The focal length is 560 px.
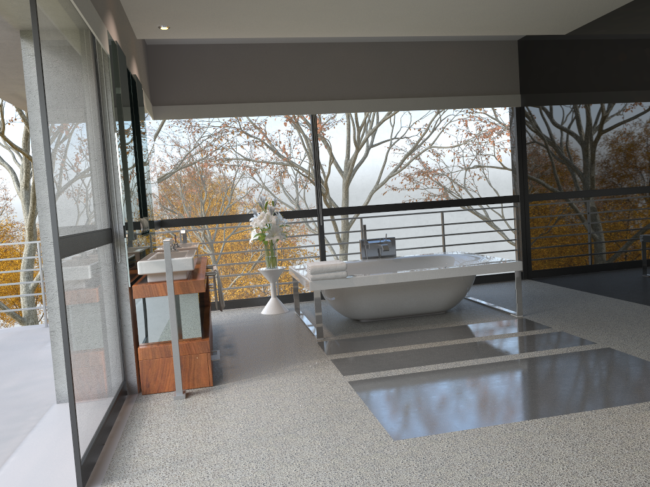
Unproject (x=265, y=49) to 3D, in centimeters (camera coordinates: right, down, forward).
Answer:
(-68, -214, 639)

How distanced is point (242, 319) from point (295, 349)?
1.47 metres

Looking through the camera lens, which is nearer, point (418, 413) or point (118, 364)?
point (418, 413)

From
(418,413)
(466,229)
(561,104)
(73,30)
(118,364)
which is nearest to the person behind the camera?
(418,413)

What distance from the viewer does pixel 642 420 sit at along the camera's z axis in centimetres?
271

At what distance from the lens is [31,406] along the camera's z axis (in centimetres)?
352

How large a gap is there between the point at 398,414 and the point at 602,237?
3.79 metres

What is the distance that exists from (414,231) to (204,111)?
12.2 feet

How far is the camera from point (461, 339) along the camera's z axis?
4.45m

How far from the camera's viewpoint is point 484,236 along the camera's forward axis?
8899mm

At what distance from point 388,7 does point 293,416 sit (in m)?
3.53

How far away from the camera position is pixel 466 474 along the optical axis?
231cm

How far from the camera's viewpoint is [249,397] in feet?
11.2

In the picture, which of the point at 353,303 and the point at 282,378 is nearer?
the point at 282,378

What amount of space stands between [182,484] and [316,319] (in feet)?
7.99

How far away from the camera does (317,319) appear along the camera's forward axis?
4734 mm

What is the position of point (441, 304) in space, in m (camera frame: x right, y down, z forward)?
(1.10, 0.62, 5.31)

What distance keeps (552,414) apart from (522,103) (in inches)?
198

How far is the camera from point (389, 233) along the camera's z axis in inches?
328

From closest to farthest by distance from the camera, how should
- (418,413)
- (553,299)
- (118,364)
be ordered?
1. (418,413)
2. (118,364)
3. (553,299)

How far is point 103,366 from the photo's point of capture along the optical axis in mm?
3744

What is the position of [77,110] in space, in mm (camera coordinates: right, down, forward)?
(-1908, -983, 4343)
